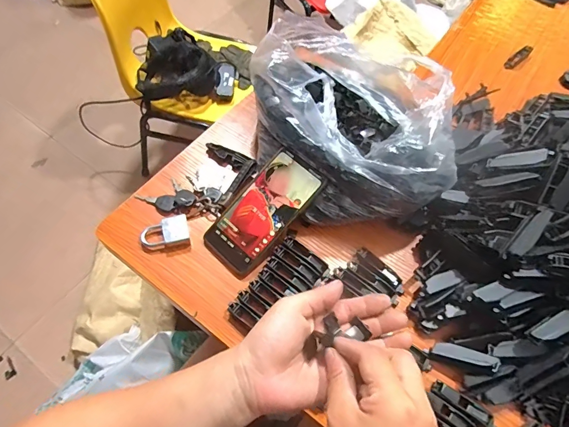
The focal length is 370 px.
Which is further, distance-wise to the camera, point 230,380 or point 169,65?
point 169,65

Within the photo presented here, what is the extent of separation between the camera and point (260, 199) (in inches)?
19.01

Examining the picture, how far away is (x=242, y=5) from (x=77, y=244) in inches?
58.69

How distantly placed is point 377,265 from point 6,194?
3.959 feet

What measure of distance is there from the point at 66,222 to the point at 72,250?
0.319 ft

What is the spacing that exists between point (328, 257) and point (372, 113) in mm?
233

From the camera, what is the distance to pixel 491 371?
421 millimetres

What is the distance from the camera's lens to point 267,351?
274mm

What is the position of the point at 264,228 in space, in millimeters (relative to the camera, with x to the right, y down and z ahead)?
(-26, 20, 476)

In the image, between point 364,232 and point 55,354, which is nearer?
point 364,232

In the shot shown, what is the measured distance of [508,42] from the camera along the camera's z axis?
791 mm

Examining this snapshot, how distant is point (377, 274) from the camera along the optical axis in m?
0.48

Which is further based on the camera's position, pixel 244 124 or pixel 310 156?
pixel 244 124

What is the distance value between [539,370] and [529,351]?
20 mm

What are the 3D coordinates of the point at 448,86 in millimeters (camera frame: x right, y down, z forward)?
(206, -161, 483)

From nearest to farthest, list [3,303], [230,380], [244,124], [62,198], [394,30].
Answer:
[230,380], [244,124], [3,303], [62,198], [394,30]

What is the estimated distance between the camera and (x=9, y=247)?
111.6 centimetres

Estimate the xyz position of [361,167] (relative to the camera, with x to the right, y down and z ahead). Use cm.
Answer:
(9.0, -5.4, 44.9)

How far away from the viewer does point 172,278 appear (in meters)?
0.47

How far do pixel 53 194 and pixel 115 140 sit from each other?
29.7cm

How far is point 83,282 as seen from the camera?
103.0 centimetres

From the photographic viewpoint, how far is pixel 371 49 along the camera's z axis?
1314 mm

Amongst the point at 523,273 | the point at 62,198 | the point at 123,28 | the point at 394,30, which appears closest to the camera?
the point at 523,273
